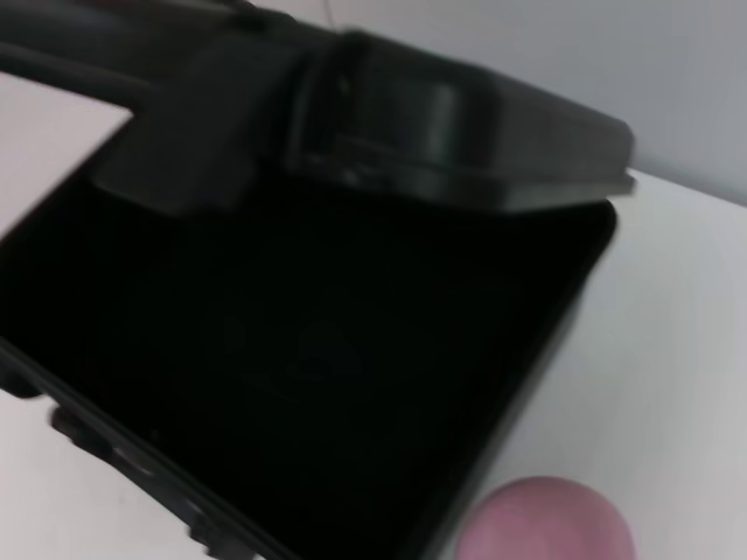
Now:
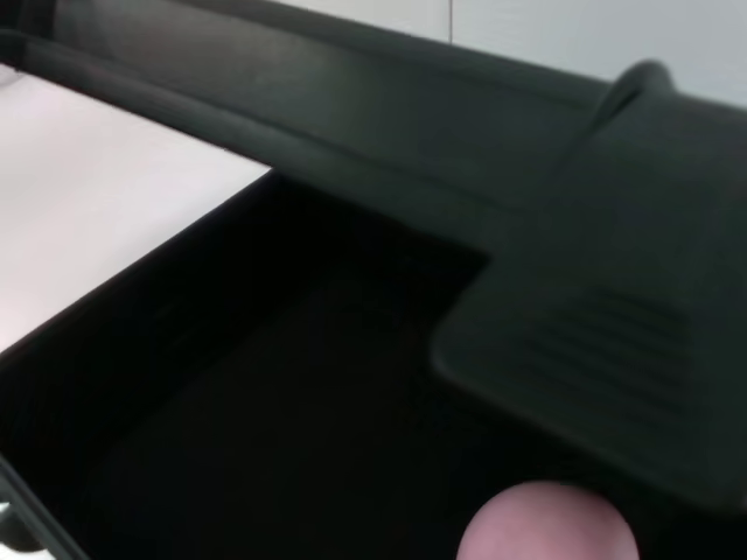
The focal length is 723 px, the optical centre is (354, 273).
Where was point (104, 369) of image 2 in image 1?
[63, 267]
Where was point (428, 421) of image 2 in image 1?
[333, 270]
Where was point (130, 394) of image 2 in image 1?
[90, 286]
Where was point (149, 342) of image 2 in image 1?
[96, 241]
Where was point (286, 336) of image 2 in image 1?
[213, 223]
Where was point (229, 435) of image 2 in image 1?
[177, 306]
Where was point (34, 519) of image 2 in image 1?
[25, 371]
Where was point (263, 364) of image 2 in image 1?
[196, 248]
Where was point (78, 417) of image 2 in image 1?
[51, 307]
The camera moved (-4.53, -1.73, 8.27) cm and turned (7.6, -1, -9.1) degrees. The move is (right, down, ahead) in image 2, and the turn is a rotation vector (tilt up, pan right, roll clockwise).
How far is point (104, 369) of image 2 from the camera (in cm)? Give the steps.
Match in image 1: (63, 267)
Lens distortion: small
Corrected for the turn = (63, 267) rotated by (-7.6, 1, 9.1) degrees = (74, 318)
Shift in y = 318 - 369 = -51 px
Pixels from centre = 318 - 273 = 45 px
Depth = (focal length * move down - pixels from centre * move ahead) / shift = (723 * (-1.73) - 45 * 8.27) / (-51) = (-1250.79 - 372.15) / (-51) = -1622.94 / (-51) = 31.8 cm
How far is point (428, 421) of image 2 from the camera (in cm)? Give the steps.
Match in image 1: (333, 270)
Lens distortion: small
Corrected for the turn = (333, 270) rotated by (-7.6, 1, 9.1) degrees = (339, 364)
Shift in x = 339 - 428 = -89 px
Pixels from centre = 339 - 354 = -15 px
Depth = (focal length * move right - pixels from centre * move ahead) / shift = (723 * (-4.53) - (-15) * 8.27) / (-89) = (-3275.19 - (-124.05)) / (-89) = -3151.14 / (-89) = 35.4 cm
